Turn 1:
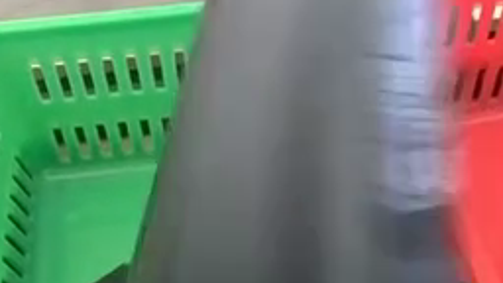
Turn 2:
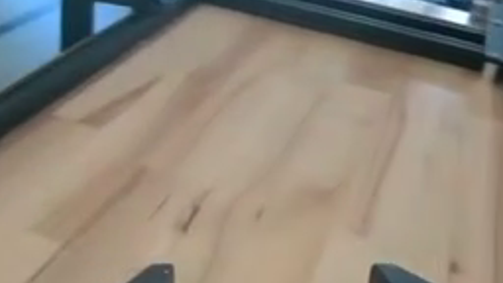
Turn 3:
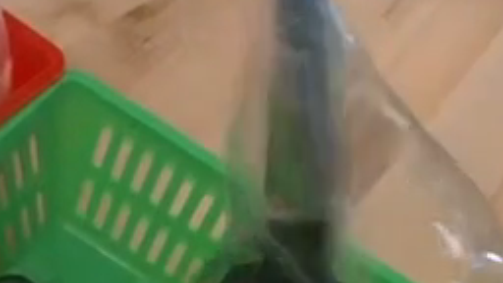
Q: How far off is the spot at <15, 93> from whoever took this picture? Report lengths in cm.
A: 16.9 cm
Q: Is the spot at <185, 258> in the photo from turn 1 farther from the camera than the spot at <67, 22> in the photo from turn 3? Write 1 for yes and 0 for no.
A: 0
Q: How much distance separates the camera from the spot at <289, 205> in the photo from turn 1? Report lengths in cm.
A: 6.3 cm
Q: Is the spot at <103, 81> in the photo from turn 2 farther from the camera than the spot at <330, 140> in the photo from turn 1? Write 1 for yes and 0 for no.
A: 1
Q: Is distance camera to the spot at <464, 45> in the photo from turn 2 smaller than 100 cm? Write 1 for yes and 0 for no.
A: 1
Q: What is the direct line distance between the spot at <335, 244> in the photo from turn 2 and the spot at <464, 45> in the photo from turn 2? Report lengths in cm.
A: 35.4 cm
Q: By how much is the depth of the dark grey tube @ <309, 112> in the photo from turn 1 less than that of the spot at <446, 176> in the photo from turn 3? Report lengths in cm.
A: 22.9 cm
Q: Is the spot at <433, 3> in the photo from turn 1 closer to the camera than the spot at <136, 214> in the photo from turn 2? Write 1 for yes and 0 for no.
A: 1
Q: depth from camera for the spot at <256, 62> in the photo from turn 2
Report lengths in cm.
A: 59.4 cm
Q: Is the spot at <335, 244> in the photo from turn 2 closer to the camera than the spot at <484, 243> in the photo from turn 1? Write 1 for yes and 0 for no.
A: 0
